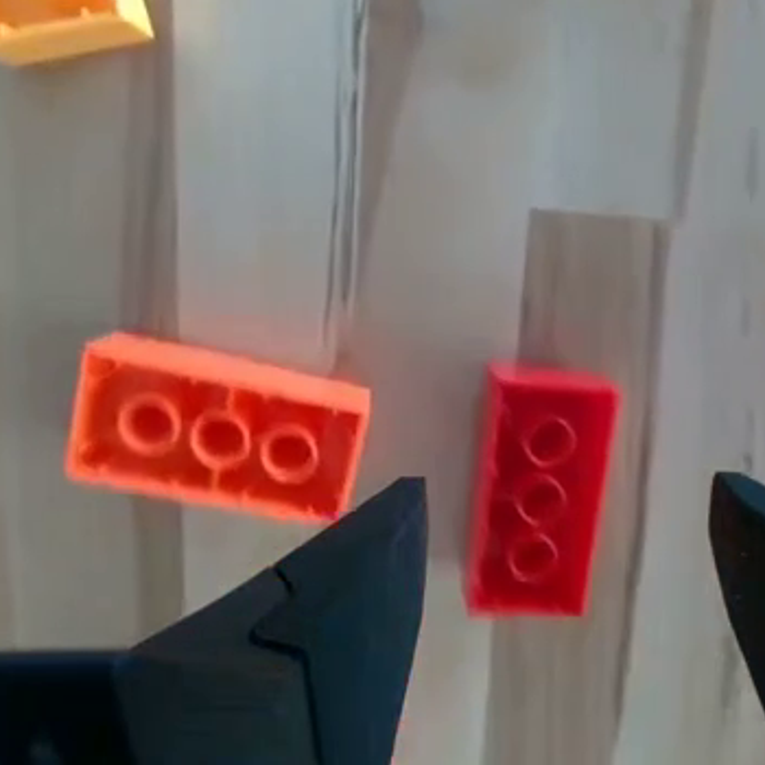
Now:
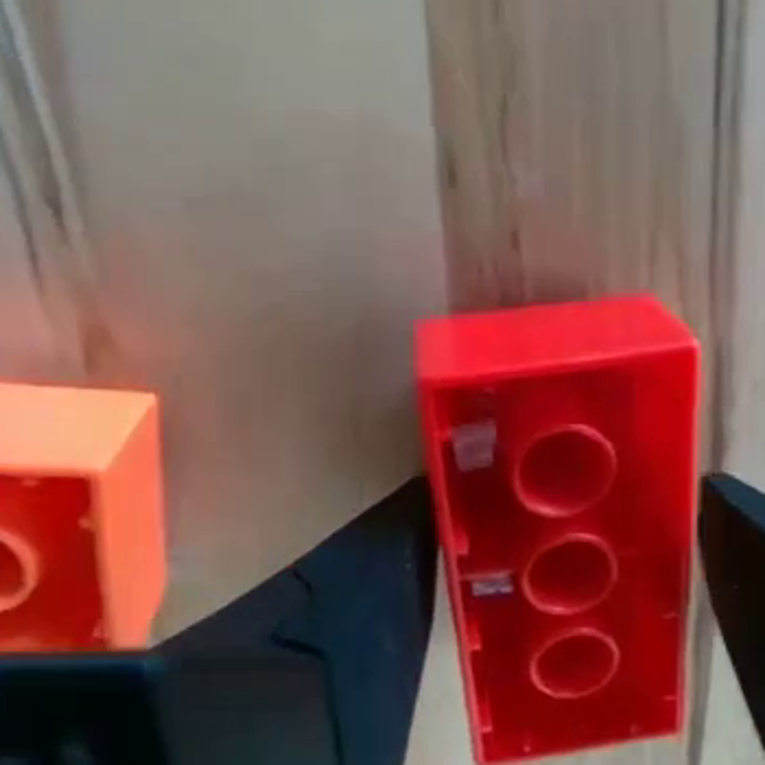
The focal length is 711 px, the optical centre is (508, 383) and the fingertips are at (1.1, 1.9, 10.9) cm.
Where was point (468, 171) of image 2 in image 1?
[534, 300]
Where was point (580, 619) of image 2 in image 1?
[541, 529]
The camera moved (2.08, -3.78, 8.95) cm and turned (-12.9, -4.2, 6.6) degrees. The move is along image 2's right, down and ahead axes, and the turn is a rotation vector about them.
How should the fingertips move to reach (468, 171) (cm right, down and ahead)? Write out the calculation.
Same point in image 1: (534, 300)
Lens distortion: small
Corrected for the turn = (534, 300) rotated by (12.9, 4.2, -6.6) degrees = (569, 124)
Disparity in x = 569 - 468 = 101 px
Pixels from centre = 569 - 508 = 61 px
Depth = (focal length * move right - pixels from centre * move ahead) / disparity = (711 * 2.08 - 61 * 8.95) / 101 = (1478.88 - 545.95) / 101 = 932.93 / 101 = 9.2 cm
Right of the camera = (x - centre x) * depth / focal length = (468 - 508) * 9.2 / 711 = -0.5 cm
Down from the camera = (y - centre y) * depth / focal length = (171 - 383) * 9.2 / 711 = -2.7 cm
From the fingertips = (right, down, depth) - fingertips = (-0.5, -2.7, 9.2) - (1.1, 1.9, 10.9) = (-1.6, -4.6, -1.7) cm
Would the fingertips close on that exact spot? no
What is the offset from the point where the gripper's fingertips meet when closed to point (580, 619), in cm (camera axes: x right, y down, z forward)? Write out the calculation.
Same point in image 1: (541, 529)
Lens distortion: small
Corrected for the turn = (541, 529) rotated by (12.9, 4.2, -6.6) degrees = (600, 360)
Disparity in y = 360 - 619 = -259 px
Pixels from centre = 360 - 383 = -23 px
Depth = (focal length * move down - pixels from centre * move ahead) / disparity = (711 * (-3.78) - (-23) * 8.95) / (-259) = (-2687.58 - (-205.85)) / (-259) = -2481.73 / (-259) = 9.6 cm
Right of the camera = (x - centre x) * depth / focal length = (580 - 508) * 9.6 / 711 = 1.0 cm
Down from the camera = (y - centre y) * depth / focal length = (619 - 383) * 9.6 / 711 = 3.2 cm
From the fingertips = (right, down, depth) - fingertips = (1.0, 3.2, 9.6) - (1.1, 1.9, 10.9) = (-0.1, 1.3, -1.3) cm
Would the fingertips close on that exact spot? yes
